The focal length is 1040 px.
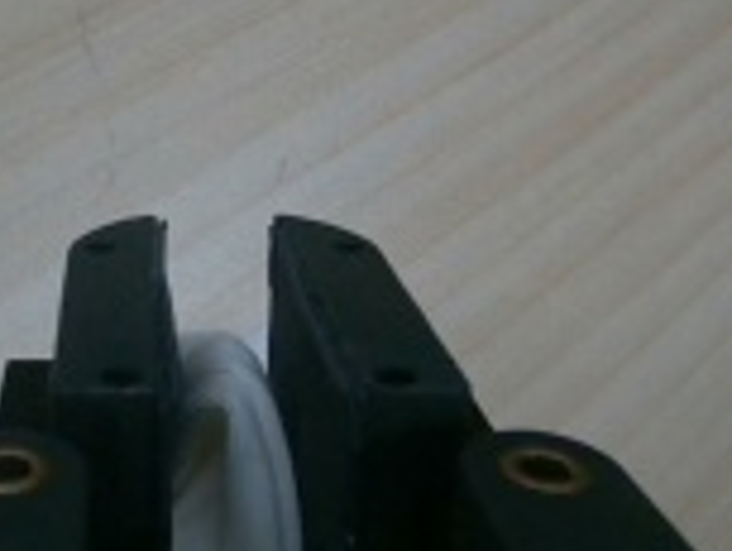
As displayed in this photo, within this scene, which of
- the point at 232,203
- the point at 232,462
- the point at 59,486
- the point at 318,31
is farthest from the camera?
the point at 318,31

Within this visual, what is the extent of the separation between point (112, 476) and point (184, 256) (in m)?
0.096

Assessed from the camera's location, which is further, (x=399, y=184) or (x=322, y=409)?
(x=399, y=184)

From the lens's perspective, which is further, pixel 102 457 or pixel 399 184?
pixel 399 184

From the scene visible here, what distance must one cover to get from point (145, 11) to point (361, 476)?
132 mm

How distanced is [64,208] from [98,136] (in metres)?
0.015

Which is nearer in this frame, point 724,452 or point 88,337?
point 88,337

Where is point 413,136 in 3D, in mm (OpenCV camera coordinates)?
(8, -25, 194)

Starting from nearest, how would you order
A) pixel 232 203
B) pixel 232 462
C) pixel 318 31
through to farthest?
pixel 232 462
pixel 232 203
pixel 318 31

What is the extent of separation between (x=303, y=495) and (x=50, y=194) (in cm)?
9.8

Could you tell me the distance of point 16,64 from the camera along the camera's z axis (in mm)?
173

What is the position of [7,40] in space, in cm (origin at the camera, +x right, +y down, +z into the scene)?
(-6.3, -4.2, 17.4)

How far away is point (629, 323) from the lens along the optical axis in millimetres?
192

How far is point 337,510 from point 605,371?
115 mm

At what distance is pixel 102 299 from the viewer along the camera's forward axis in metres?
0.088

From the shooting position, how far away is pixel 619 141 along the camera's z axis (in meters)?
0.208

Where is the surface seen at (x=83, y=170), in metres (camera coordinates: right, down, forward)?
(-0.047, -0.018, 0.169)

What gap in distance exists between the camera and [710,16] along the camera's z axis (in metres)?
0.230

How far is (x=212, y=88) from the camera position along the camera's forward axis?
0.184 m

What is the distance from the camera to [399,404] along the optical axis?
77 millimetres

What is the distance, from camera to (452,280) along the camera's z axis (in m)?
0.184

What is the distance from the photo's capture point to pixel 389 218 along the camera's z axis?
0.185m
